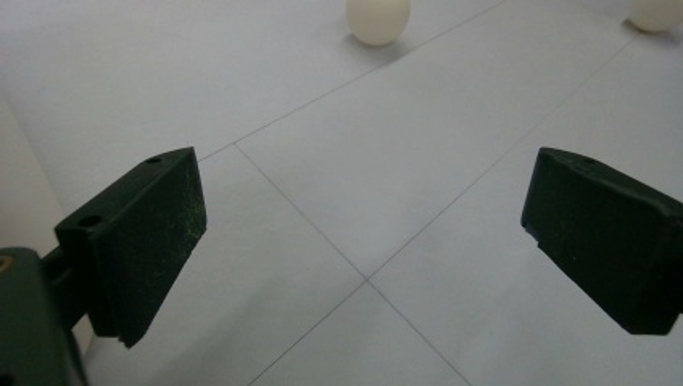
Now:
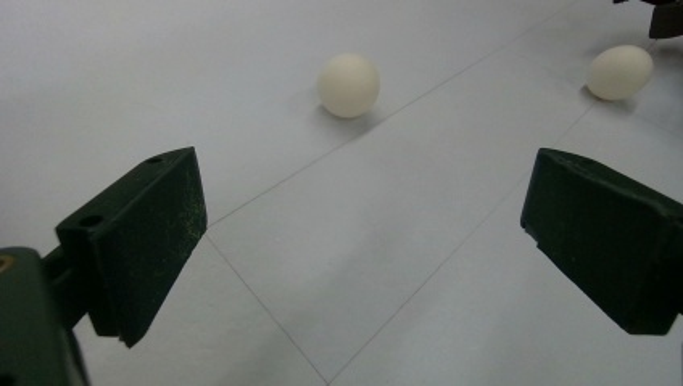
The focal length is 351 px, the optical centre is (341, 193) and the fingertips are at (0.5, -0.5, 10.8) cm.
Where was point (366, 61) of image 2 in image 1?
out of view
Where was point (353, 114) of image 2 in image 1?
[382, 42]
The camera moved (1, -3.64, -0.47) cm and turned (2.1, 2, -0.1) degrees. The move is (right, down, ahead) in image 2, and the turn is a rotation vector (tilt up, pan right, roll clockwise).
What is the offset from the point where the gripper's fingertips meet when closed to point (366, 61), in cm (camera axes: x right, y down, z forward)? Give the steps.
Same point in image 1: out of view, so can't triangulate
Depth ≈ 21.6 cm
Right of the camera = (x − centre x) × depth / focal length = (366 − 341) × 21.6 / 351 = 1.5 cm
Down from the camera = (y − centre y) × depth / focal length = (61 − 193) × 21.6 / 351 = -8.1 cm
Offset = (right, down, depth) − fingertips = (1.5, -8.1, 21.6) − (0.5, -0.5, 10.8) = (1.0, -7.6, 10.8) cm
Between the fingers? no
